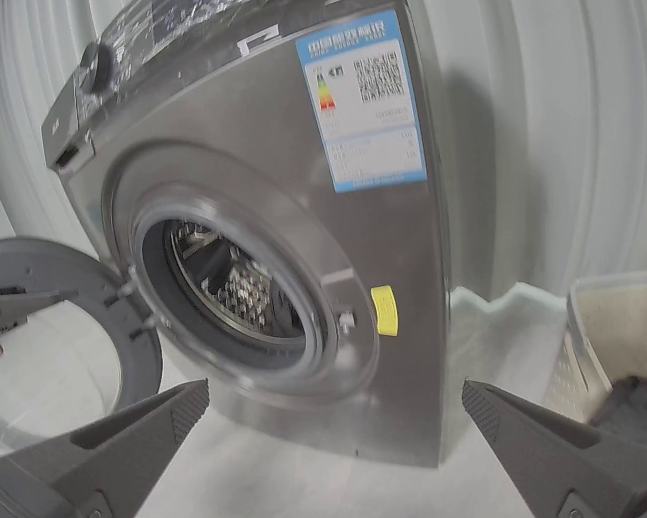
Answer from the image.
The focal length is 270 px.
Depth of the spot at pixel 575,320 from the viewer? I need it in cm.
Roughly 30.2 centimetres
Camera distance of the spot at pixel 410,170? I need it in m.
Roughly 0.170 metres
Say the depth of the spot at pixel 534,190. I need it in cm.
Roughly 62.8 centimetres
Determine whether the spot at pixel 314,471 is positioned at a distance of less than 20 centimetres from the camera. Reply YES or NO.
NO
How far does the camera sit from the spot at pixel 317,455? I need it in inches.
Roughly 22.3 inches
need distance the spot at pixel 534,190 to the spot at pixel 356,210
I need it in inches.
Roughly 28.5 inches
